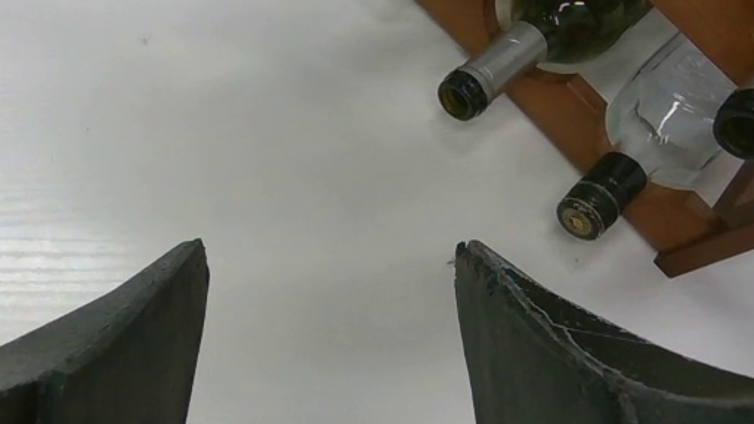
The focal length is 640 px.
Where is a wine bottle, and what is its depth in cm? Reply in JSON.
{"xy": [660, 113], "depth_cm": 35.8}
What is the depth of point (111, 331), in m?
0.090
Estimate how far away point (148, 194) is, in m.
0.314
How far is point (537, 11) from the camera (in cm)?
37.8
